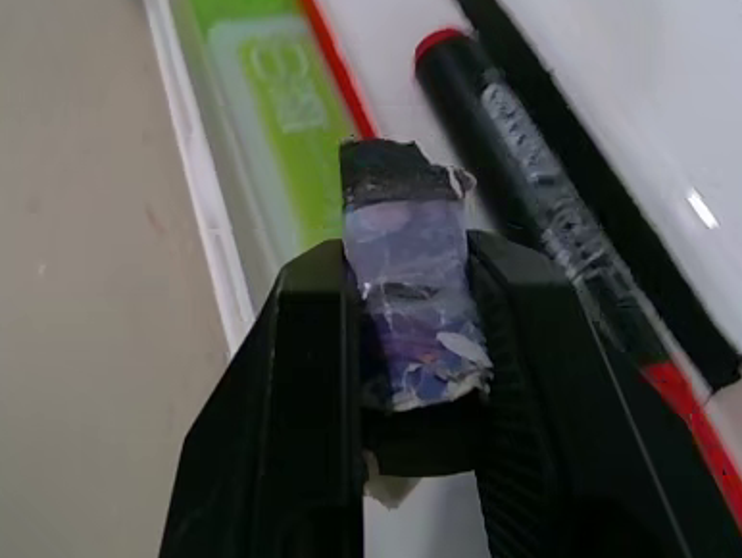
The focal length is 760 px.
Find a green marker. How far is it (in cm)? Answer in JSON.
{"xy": [279, 97], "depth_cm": 17.3}
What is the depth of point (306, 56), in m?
0.182
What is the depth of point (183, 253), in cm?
17.1
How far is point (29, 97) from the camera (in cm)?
19.5
